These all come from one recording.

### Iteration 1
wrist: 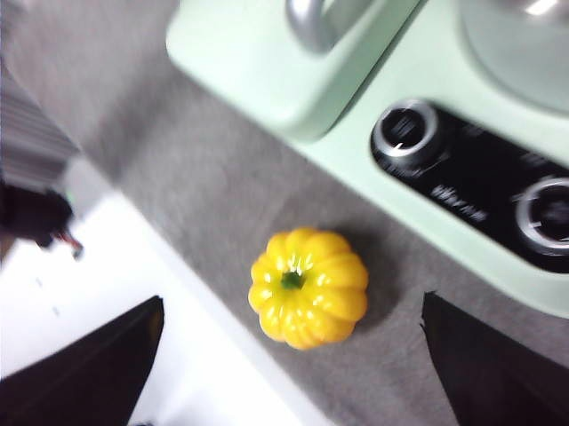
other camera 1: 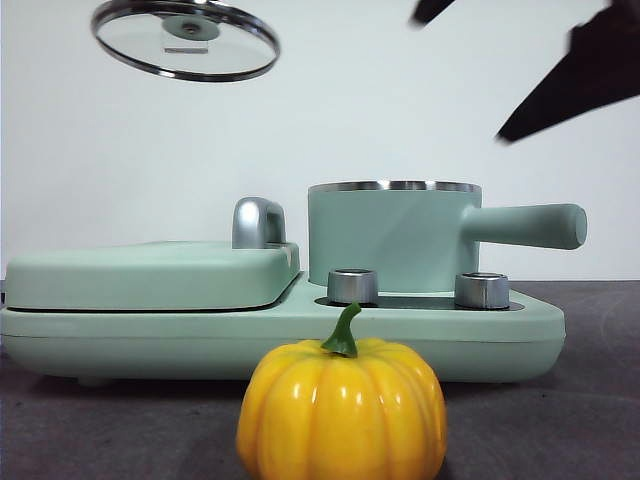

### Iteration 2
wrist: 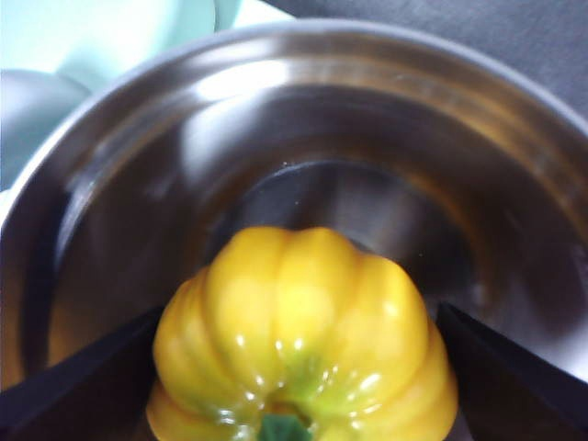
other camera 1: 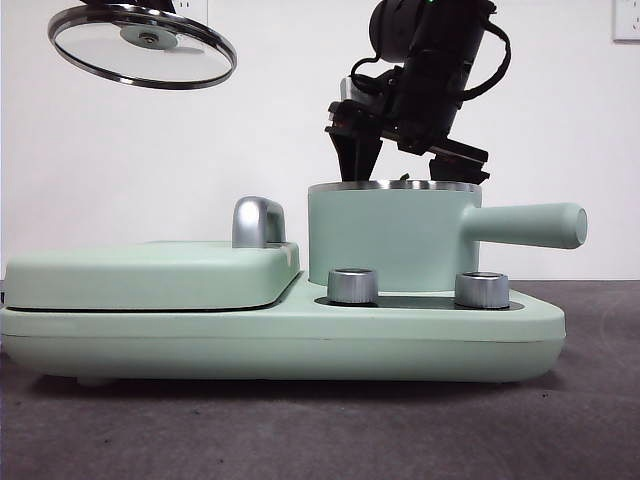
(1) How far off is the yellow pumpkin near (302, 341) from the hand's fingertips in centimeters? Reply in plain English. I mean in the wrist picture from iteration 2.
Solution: Looks like 3.8 cm.
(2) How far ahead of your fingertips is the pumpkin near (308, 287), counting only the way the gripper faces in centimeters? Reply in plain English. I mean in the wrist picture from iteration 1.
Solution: 11.5 cm.
